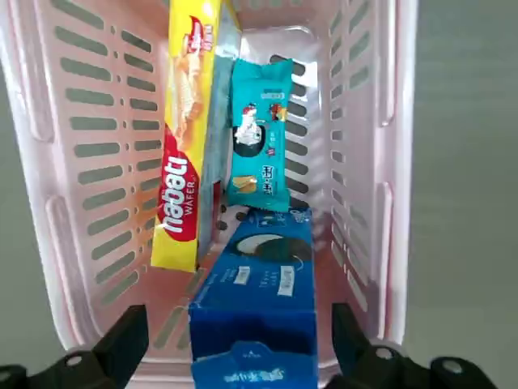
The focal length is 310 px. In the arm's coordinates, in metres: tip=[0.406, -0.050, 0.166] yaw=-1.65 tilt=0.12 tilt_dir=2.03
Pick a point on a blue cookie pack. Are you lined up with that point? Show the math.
Blue cookie pack: at (259, 301)
Spot straight below the gripper: (242, 305)
Offset right in the image ≈ 0.009 m
Offset up in the image ≈ 0.008 m
Image right, in the arm's axes = (cos(yaw), sin(yaw)) = (cos(-1.65), sin(-1.65)) = (-0.079, -0.997)
Image up, in the arm's axes = (-sin(yaw), cos(yaw)) = (0.997, -0.079)
Move = offset right × image right + offset up × image up = 0.009 × (-0.079, -0.997) + 0.008 × (0.997, -0.079) = (0.007, -0.010) m
New position = tip + move = (0.406, -0.050) + (0.007, -0.010) = (0.413, -0.060) m
Length of the move = √(0.007² + (-0.010)²) = 0.012 m
Lined up (within 0.02 m)? 0.012 < 0.02, so yes
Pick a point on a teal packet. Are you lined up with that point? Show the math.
Teal packet: at (259, 146)
Spot straight below the gripper: (242, 305)
Offset right in the image ≈ -0.005 m, ignoring height (the point only appears right of the landing spot because of the viewpoint)
Offset up in the image ≈ 0.075 m
Image right, in the arm's axes = (cos(yaw), sin(yaw)) = (cos(-1.65), sin(-1.65)) = (-0.079, -0.997)
Image up, in the arm's axes = (-sin(yaw), cos(yaw)) = (0.997, -0.079)
Move = offset right × image right + offset up × image up = -0.005 × (-0.079, -0.997) + 0.075 × (0.997, -0.079) = (0.075, -0.001) m
New position = tip + move = (0.406, -0.050) + (0.075, -0.001) = (0.481, -0.051) m
Length of the move = √(0.075² + (-0.001)²) = 0.075 m
Lined up (within 0.02 m)? 0.075 ≥ 0.02, so no
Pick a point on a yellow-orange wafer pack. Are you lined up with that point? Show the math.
Yellow-orange wafer pack: at (187, 162)
Spot straight below the gripper: (242, 305)
Offset right in the image ≈ -0.046 m
Offset up in the image ≈ 0.067 m
Image right, in the arm's axes = (cos(yaw), sin(yaw)) = (cos(-1.65), sin(-1.65)) = (-0.079, -0.997)
Image up, in the arm's axes = (-sin(yaw), cos(yaw)) = (0.997, -0.079)
Move = offset right × image right + offset up × image up = -0.046 × (-0.079, -0.997) + 0.067 × (0.997, -0.079) = (0.070, 0.041) m
New position = tip + move = (0.406, -0.050) + (0.070, 0.041) = (0.476, -0.009) m
Length of the move = √(0.070² + 0.041²) = 0.081 m
Lined up (within 0.02 m)? 0.081 ≥ 0.02, so no
